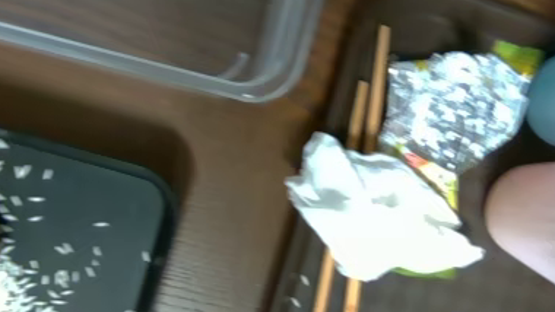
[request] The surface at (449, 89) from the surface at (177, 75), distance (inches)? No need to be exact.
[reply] About 6 inches.
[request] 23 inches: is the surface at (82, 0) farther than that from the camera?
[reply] No.
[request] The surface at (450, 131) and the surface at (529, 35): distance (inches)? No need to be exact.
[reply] ~3 inches
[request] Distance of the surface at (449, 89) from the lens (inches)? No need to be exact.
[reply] About 11 inches from the camera.
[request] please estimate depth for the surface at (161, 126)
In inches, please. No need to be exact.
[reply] The depth is 11 inches.
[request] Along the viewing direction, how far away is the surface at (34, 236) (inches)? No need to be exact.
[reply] Somewhere near 10 inches.
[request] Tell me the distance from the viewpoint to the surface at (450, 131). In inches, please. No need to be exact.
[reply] Close to 11 inches.
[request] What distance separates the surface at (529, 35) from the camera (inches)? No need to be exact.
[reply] Around 12 inches.
